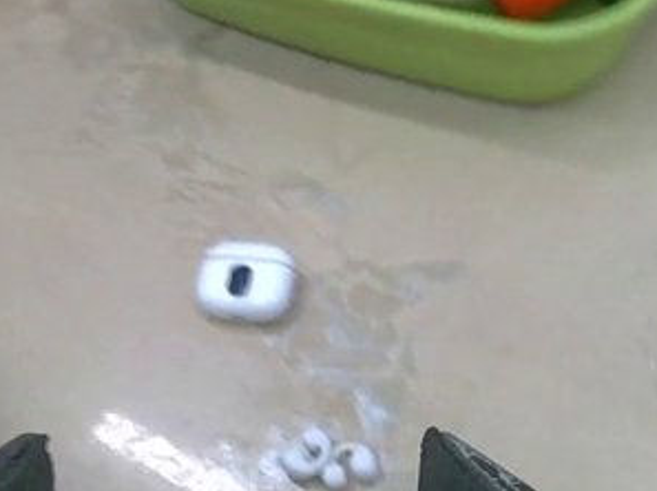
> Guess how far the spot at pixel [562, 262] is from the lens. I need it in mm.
I'd estimate 477 millimetres.
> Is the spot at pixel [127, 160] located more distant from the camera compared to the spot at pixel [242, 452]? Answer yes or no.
Yes.
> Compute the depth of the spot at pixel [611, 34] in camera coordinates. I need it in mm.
Roughly 467 millimetres.
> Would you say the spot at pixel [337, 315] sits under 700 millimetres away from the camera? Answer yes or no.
Yes.
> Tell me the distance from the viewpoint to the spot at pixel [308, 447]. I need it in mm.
Somewhere near 427 millimetres.
